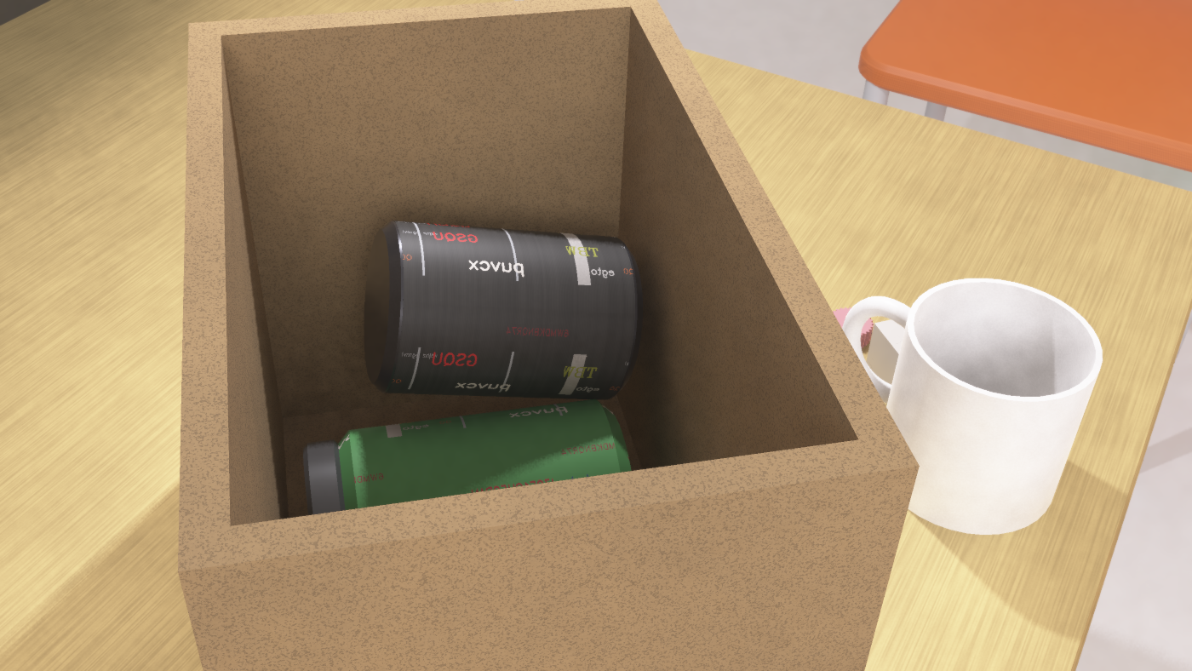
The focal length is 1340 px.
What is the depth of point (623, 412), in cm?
70.0
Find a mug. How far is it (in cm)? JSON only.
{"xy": [976, 430], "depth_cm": 60.9}
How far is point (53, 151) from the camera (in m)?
0.880
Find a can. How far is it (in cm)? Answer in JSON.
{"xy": [500, 312], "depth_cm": 55.4}
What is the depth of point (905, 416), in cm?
63.9
